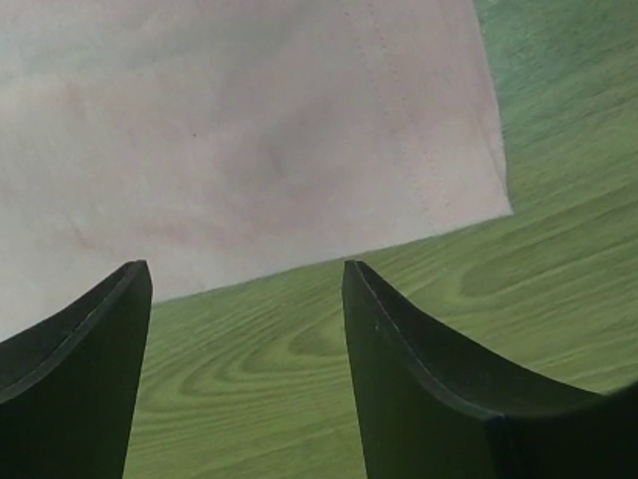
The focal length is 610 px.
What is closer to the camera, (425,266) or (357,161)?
(357,161)

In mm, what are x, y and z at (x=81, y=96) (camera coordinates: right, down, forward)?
(-72, -43, 176)

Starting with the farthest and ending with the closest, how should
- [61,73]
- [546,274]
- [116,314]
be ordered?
[546,274] > [61,73] > [116,314]

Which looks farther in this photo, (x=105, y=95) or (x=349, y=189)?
(x=349, y=189)

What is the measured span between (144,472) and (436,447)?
0.22m

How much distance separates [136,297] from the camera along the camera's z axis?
133mm

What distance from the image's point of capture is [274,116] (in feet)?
0.60

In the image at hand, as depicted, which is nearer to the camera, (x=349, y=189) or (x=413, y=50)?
(x=413, y=50)

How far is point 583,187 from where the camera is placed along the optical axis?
20.2 cm

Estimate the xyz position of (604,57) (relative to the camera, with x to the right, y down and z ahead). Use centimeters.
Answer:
(8.4, -5.3, 18.1)

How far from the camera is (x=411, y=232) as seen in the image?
206 mm

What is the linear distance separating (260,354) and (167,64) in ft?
0.37

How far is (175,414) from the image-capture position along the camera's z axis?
24.3 centimetres

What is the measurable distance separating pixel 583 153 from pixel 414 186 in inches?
2.10

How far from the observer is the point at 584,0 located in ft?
0.56

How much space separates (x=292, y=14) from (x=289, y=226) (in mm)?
68

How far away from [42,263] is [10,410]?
0.484ft

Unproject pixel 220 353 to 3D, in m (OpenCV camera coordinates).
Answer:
(-0.037, 0.042, 0.228)

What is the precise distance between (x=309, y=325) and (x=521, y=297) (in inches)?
2.97

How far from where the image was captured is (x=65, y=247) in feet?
0.66

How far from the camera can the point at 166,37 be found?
0.17 m

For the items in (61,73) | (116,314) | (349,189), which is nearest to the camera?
(116,314)

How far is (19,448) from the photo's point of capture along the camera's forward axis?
2.85 inches
